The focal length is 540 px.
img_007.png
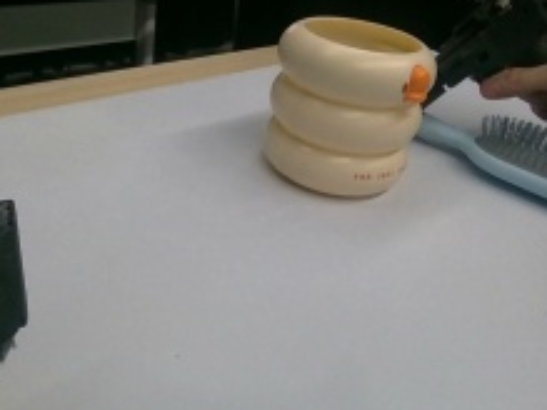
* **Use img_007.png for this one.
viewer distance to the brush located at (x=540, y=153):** 45.3 cm
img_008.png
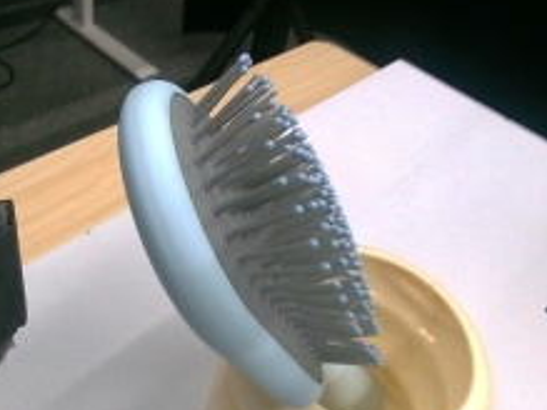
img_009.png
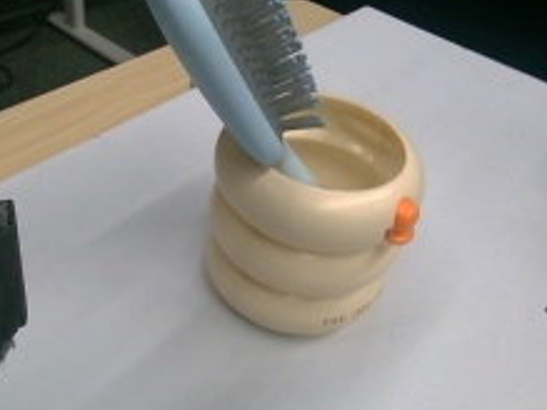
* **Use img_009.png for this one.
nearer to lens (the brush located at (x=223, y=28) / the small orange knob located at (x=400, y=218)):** the brush
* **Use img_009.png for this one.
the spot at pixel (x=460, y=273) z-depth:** 35.2 cm
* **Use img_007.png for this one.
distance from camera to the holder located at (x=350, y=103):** 32.8 cm
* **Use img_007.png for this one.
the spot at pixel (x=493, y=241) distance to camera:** 36.1 cm
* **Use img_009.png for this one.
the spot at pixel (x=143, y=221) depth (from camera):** 33.9 cm
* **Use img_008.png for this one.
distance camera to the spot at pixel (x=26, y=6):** 176.2 cm
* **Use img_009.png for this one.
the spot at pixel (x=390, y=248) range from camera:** 26.5 cm
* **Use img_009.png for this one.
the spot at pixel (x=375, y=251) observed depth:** 25.9 cm
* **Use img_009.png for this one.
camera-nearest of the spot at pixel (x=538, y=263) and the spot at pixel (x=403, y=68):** the spot at pixel (x=538, y=263)
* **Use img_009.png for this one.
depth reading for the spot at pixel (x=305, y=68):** 19.8 cm
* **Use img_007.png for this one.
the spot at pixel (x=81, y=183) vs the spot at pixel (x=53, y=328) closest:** the spot at pixel (x=53, y=328)
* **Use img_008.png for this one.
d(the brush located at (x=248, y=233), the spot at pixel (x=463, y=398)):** 12.9 cm
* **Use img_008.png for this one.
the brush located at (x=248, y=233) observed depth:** 11.5 cm
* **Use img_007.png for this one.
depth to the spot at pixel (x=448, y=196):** 40.3 cm
